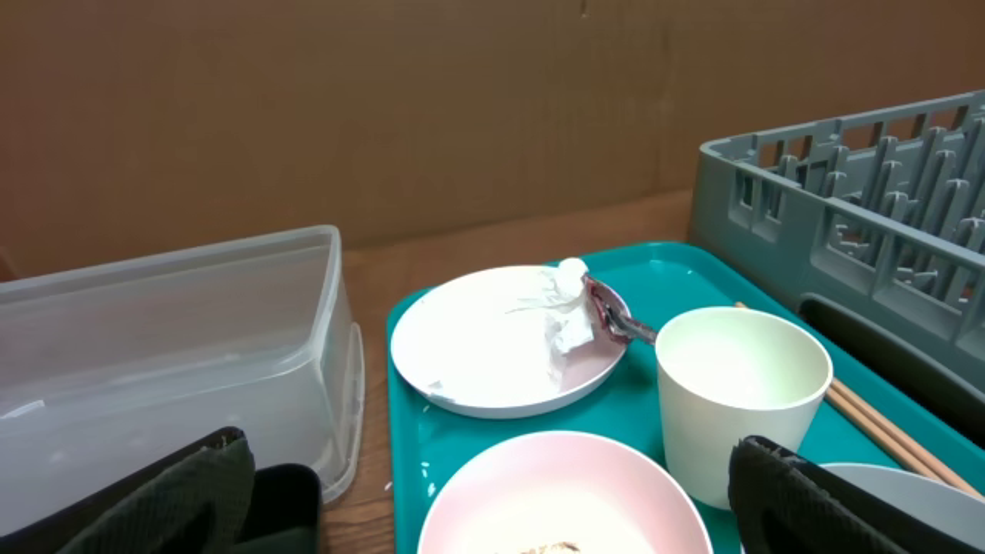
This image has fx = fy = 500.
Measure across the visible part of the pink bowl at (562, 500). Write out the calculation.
True size ≈ 11.1 cm
Opposite edges: (439, 492), (684, 492)
Size in pixels = 684 - 439 = 245 px
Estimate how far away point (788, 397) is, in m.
0.249
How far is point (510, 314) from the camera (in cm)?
44.6
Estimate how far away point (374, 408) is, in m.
0.365
